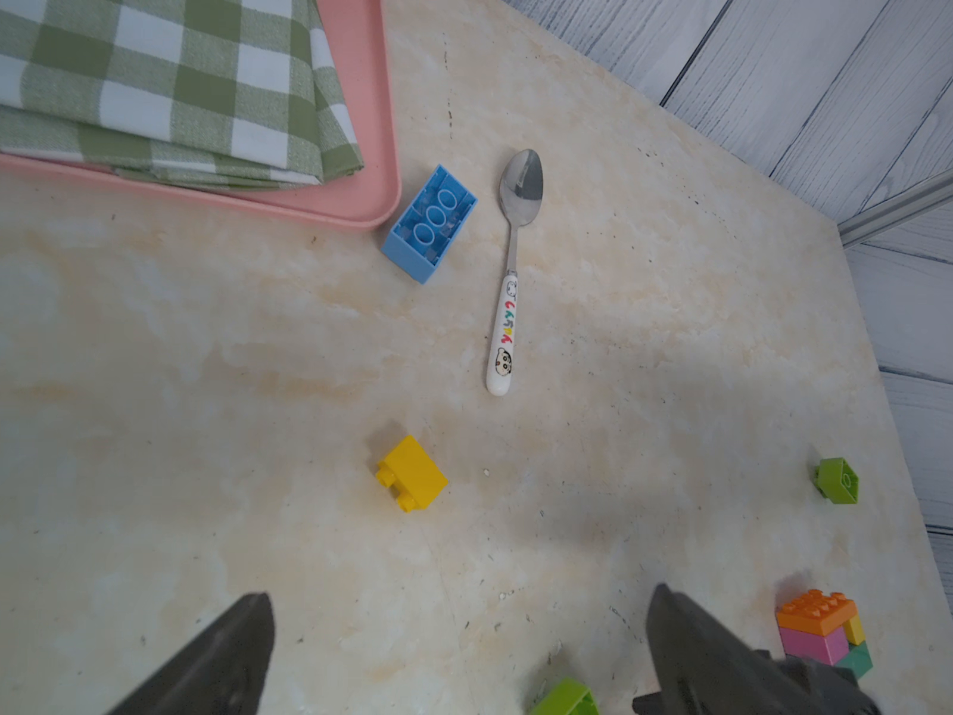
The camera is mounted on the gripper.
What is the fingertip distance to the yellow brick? 0.110 m.
